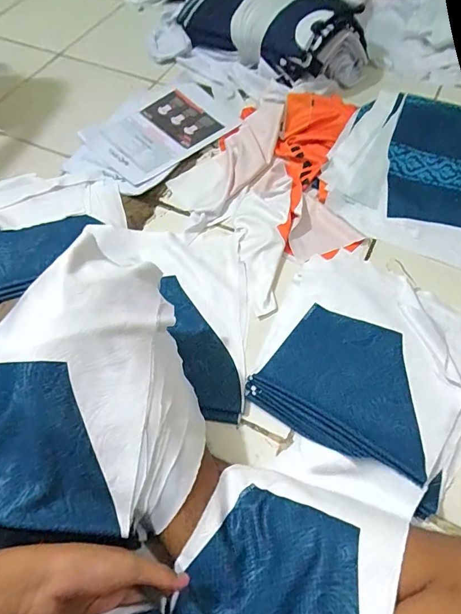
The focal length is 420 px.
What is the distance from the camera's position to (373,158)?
791 mm

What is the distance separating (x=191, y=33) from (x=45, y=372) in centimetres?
102.2

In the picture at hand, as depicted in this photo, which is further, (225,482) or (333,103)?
(333,103)

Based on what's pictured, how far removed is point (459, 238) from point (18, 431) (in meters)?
0.71

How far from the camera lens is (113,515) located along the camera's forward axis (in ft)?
1.34

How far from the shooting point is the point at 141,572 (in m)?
0.35

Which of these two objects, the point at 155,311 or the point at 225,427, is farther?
the point at 225,427

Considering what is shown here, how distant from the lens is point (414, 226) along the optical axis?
2.402ft

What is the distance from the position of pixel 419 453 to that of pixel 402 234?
0.38 metres

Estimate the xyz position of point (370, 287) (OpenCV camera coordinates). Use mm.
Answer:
(226, -32, 662)

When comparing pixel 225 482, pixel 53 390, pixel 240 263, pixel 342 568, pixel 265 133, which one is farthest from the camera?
pixel 265 133

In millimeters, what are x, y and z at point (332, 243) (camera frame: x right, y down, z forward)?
(180, -112, 725)

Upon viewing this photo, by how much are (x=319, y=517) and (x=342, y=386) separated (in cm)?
20.8

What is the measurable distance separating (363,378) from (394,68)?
0.82 meters

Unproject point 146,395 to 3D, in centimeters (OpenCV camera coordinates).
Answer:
(-8.9, 9.3, 44.4)

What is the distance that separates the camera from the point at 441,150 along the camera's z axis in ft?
2.61

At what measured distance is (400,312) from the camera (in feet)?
2.05

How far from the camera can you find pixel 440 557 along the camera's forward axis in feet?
1.22

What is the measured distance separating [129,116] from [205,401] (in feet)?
2.26

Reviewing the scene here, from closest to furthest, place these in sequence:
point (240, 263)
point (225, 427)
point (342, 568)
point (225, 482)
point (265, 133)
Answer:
1. point (342, 568)
2. point (225, 482)
3. point (225, 427)
4. point (240, 263)
5. point (265, 133)

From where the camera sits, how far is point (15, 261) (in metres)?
0.76

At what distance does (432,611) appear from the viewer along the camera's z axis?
342 millimetres
